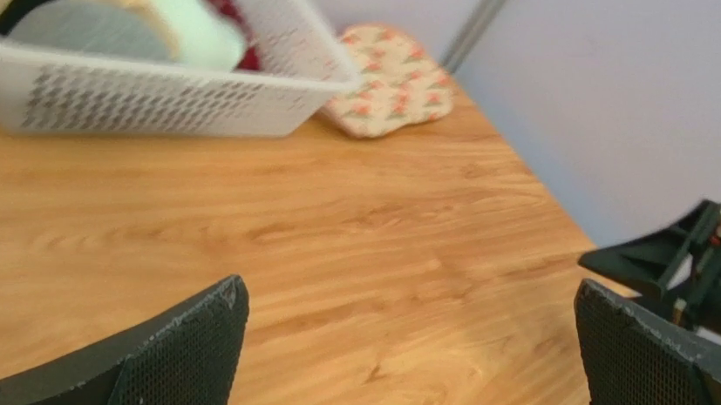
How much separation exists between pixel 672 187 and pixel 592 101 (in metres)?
0.184

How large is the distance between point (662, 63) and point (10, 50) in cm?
77.9

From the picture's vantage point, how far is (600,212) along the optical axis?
863 mm

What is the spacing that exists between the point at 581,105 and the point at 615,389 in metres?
0.849

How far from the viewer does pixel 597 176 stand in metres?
0.864

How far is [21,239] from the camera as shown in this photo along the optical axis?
411 millimetres

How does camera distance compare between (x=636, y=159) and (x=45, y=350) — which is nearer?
(x=45, y=350)

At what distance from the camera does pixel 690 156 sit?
76.1 cm

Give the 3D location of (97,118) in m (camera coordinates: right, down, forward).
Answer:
(-0.212, -0.068, 0.482)

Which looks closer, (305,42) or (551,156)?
(305,42)

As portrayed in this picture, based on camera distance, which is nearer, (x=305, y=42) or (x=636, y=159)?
(x=305, y=42)

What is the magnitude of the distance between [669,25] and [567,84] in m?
0.173

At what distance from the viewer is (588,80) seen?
871 millimetres

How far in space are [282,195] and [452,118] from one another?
0.410 meters

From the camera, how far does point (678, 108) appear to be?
2.527ft

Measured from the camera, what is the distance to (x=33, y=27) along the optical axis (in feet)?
1.563

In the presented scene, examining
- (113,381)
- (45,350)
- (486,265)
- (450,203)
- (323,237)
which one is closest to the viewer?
(113,381)

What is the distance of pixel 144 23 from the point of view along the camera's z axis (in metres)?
0.530

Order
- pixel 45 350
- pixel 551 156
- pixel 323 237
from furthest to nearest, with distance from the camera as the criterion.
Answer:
pixel 551 156, pixel 323 237, pixel 45 350

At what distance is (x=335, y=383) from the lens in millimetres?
447

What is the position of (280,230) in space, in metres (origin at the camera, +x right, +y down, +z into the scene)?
(-0.073, 0.026, 0.538)

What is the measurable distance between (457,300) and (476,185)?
239mm

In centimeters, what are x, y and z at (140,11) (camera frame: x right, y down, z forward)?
(-20.6, -18.1, 56.0)
